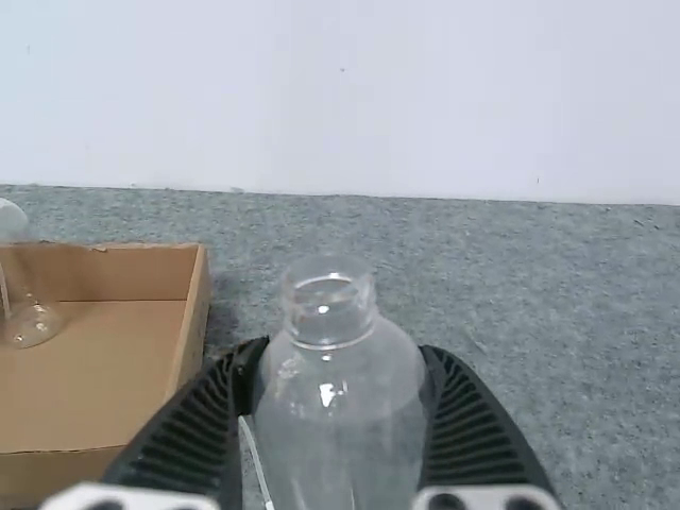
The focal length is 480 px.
closest between the spot at <598, 360> and the spot at <350, 58>:
spot at <598, 360>
camera-to-spot at <544, 120> distance (cm):
42.7
the spot at <267, 179> observed depth (cm):
46.4
the spot at <632, 180> distance from lens (cm):
45.9
the spot at <222, 155> depth estimate (cm):
45.2
the spot at <325, 211> range from camera (cm):
42.7
